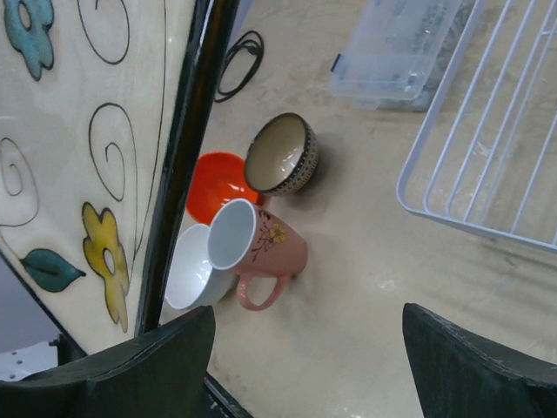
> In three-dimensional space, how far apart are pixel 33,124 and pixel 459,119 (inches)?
I'd say 14 in.
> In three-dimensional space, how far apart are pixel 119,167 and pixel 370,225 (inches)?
I'd say 13 in.
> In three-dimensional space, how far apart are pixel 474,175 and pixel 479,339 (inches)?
I'd say 12 in.
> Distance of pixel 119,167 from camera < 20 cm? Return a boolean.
True
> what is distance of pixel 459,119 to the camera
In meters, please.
It's 0.38 m away.
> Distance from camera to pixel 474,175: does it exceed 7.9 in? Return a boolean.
True
